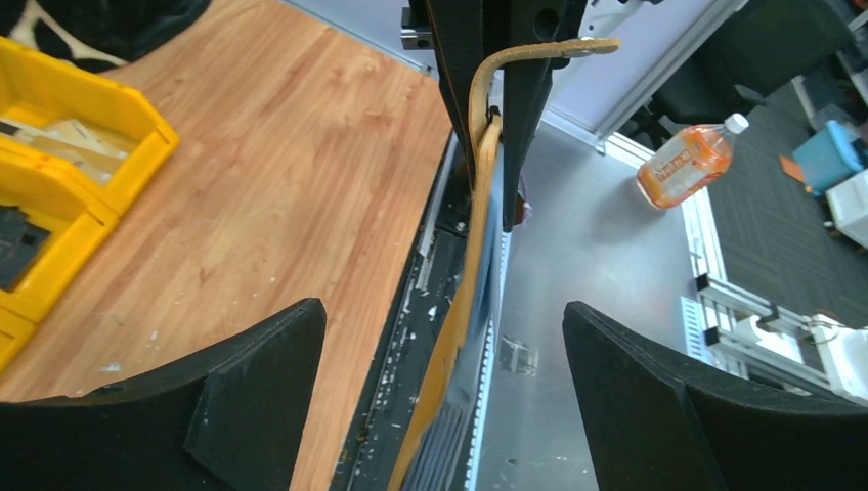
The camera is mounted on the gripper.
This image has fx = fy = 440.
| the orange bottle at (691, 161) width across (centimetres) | 11 |
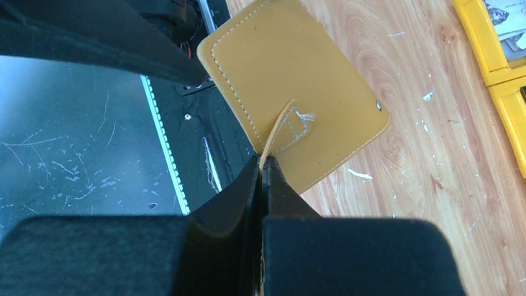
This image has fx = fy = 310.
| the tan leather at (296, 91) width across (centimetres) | 8 |
